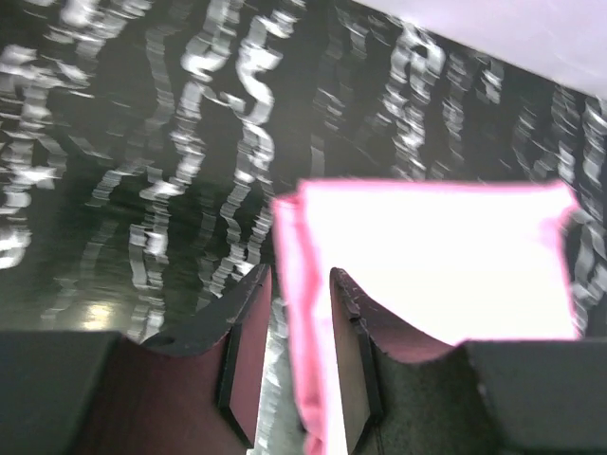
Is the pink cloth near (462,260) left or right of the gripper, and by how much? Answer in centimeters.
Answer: About 12.9 centimeters right.
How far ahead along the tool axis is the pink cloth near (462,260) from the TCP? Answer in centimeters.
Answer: Around 9.5 centimeters to go.
